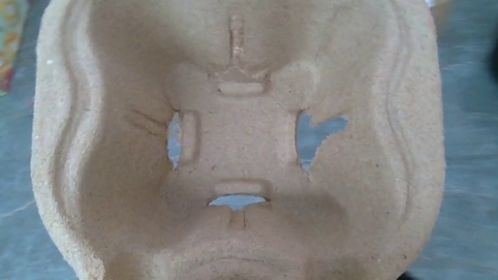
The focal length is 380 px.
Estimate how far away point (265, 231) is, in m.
0.105
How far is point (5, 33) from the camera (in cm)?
47.8
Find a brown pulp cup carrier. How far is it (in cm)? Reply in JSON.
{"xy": [237, 116], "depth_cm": 14.1}
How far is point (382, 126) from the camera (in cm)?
10.0
